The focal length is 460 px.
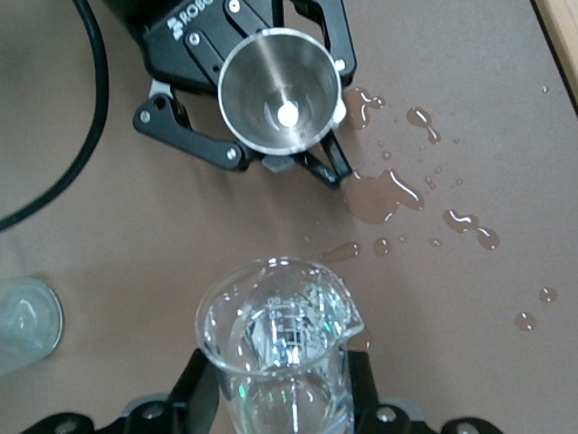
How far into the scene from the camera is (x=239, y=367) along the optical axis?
140 mm

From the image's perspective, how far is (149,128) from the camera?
20.1cm

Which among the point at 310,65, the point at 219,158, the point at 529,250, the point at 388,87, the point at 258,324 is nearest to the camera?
the point at 258,324

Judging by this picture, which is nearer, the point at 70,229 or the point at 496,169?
the point at 496,169

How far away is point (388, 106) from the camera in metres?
0.30

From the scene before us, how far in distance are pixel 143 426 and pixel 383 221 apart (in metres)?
0.22

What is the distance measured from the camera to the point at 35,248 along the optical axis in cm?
38.5

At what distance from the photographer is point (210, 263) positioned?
343 millimetres

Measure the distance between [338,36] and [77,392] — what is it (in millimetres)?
348

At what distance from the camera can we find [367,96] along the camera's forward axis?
306 mm

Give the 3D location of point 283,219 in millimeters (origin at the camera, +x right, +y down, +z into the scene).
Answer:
(-4, 2, 326)

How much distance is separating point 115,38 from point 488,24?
0.28m

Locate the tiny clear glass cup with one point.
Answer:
(276, 361)

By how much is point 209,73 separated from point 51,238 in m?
0.26

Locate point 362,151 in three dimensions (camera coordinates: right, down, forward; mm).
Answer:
(51, -45, 309)

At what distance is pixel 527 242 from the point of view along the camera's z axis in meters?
0.28

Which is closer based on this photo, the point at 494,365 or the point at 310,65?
the point at 310,65

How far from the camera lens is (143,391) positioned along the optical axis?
1.187ft
